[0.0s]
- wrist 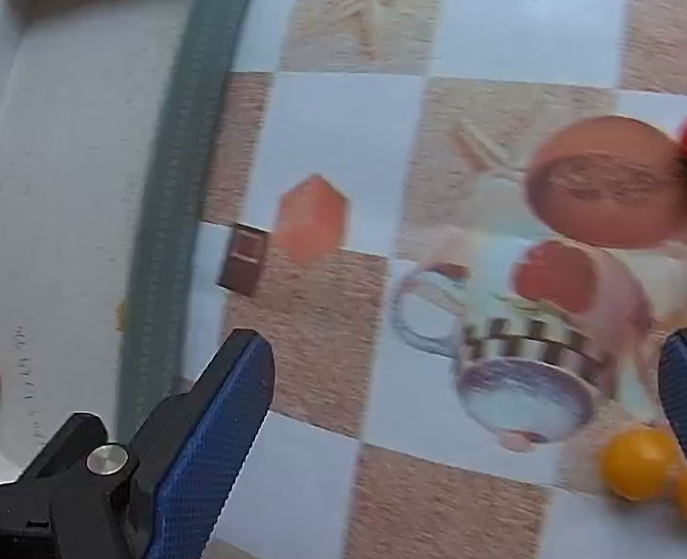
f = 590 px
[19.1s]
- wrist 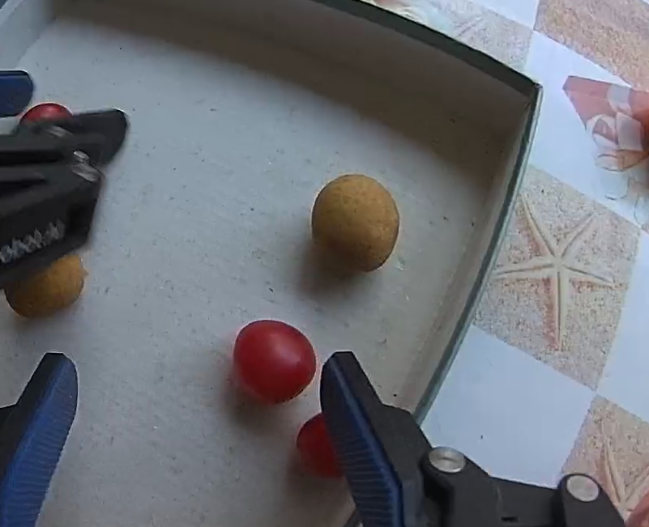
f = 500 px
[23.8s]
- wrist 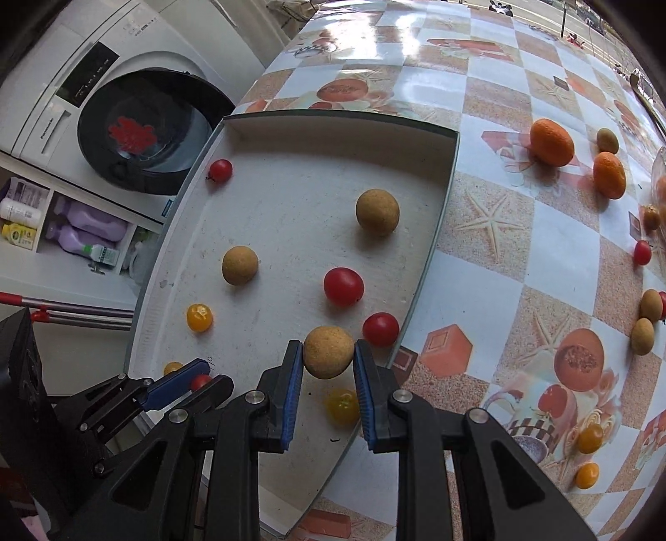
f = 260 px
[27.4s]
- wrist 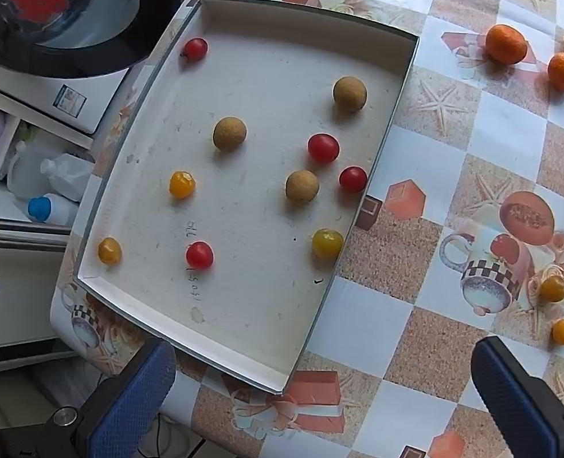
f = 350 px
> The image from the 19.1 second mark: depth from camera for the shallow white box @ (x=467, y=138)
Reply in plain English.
The distance between the lens and the shallow white box @ (x=467, y=138) is 17.0 centimeters.
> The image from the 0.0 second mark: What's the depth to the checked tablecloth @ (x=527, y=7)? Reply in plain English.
The checked tablecloth @ (x=527, y=7) has a depth from the camera of 17.9 centimeters.
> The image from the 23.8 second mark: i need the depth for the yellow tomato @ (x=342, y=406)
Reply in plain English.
The yellow tomato @ (x=342, y=406) has a depth from the camera of 13.0 centimeters.
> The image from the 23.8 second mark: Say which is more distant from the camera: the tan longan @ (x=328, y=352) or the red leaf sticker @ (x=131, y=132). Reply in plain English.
Given the tan longan @ (x=328, y=352) and the red leaf sticker @ (x=131, y=132), the farther one from the lens is the red leaf sticker.
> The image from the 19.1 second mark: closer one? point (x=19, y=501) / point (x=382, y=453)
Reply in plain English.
Out of point (x=19, y=501) and point (x=382, y=453), closest to the camera is point (x=19, y=501).
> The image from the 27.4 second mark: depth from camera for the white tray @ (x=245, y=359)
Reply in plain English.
The range from the camera to the white tray @ (x=245, y=359) is 26.1 centimeters.
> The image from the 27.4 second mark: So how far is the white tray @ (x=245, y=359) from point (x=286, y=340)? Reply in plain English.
The straight-line distance between the white tray @ (x=245, y=359) and point (x=286, y=340) is 3.6 centimeters.
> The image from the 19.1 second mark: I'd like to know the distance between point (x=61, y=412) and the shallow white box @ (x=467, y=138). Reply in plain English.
From point (x=61, y=412) to the shallow white box @ (x=467, y=138) it is 15.3 centimeters.
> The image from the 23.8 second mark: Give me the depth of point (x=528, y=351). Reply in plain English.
The camera sees point (x=528, y=351) at a depth of 11.6 centimeters.
